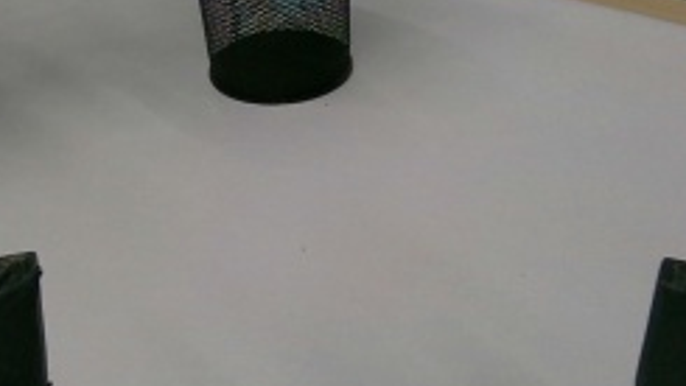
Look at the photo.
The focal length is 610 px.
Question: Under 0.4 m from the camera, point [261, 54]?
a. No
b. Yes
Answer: b

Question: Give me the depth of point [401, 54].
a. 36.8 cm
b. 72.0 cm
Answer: a

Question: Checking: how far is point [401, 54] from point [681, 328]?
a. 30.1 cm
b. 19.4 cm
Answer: a

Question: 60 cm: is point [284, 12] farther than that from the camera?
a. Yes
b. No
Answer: b

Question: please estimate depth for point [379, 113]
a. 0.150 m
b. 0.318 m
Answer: b

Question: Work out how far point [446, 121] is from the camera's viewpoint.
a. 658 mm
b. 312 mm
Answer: b

